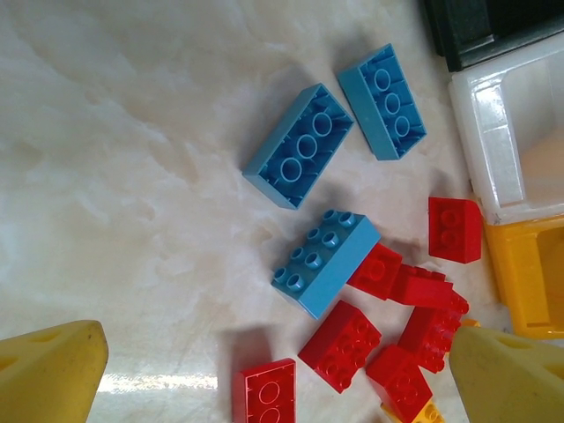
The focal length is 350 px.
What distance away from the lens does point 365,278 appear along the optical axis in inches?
8.56

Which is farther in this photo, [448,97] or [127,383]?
[448,97]

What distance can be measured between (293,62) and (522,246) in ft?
0.740

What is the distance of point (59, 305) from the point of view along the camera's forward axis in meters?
0.160

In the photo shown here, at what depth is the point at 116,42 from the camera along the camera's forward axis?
160 millimetres

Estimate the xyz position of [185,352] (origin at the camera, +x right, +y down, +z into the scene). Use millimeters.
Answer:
(-50, 76, 191)

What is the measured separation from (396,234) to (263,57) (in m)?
0.155

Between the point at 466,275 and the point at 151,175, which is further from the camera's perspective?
the point at 466,275

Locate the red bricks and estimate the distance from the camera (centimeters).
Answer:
[414, 330], 26.6 centimeters

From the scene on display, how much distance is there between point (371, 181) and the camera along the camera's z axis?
242mm

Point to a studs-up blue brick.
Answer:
(324, 262)

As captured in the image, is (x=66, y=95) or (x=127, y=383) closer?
(x=66, y=95)

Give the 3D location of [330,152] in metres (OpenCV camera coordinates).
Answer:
(0.030, -0.035, 0.196)

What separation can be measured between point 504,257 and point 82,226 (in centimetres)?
30.1

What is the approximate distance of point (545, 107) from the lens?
1.093 feet

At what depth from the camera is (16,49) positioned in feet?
0.469

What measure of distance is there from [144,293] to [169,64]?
0.380 feet

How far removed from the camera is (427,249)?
0.277 meters

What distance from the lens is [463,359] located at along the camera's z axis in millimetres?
89
